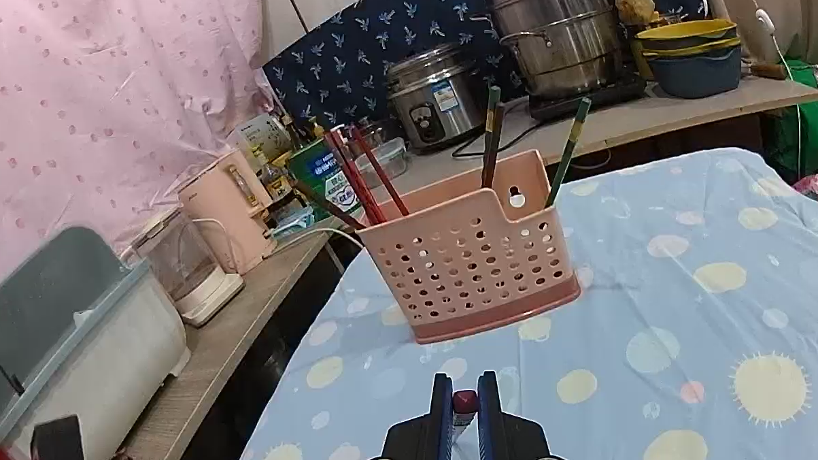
Operator: I need the actual distance from the dark green chopstick located at (556, 183) to the blue cloth located at (734, 358), not the on-screen one.
[A] 0.211 m [B] 0.458 m
Robot: A
Operator: Find the true width of the basket located at (476, 257).
[A] 0.287 m [B] 0.179 m [C] 0.070 m [D] 0.112 m
Robot: B
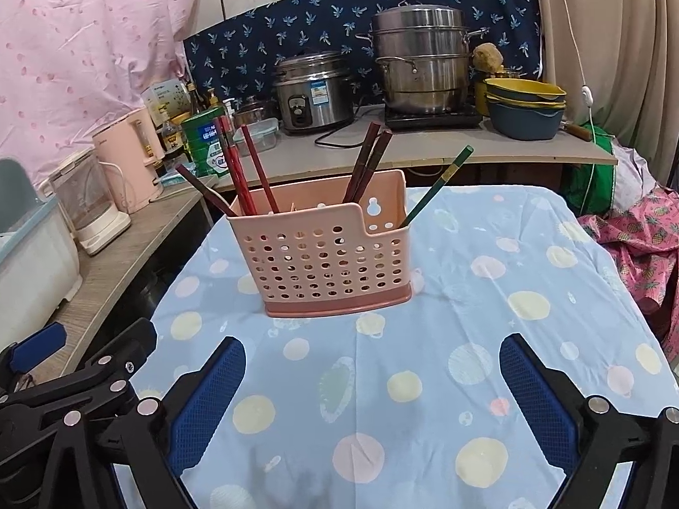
Operator: I need the actual distance from the pink utensil basket located at (326, 257) to the green chopstick located at (465, 154), not the on-screen one.
[A] 0.085 m [B] 0.343 m [C] 0.170 m
Robot: C
Operator: Find the true width of the pink utensil basket.
[A] 0.279 m [B] 0.176 m
Robot: B
